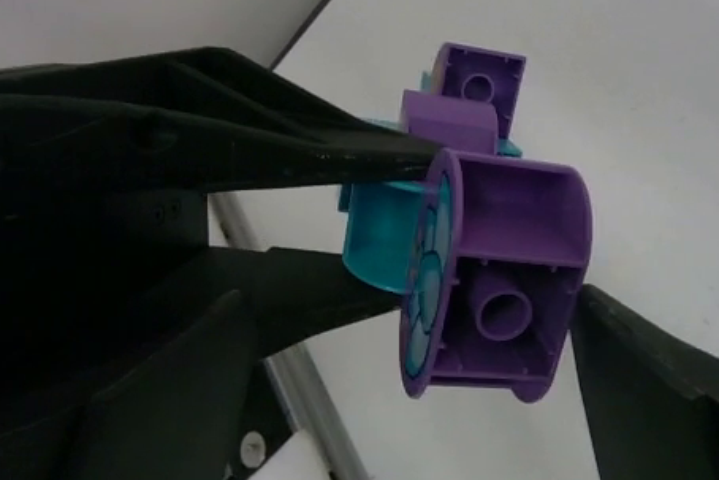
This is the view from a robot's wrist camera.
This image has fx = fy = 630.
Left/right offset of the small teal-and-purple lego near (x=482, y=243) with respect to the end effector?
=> 1.5 centimeters right.
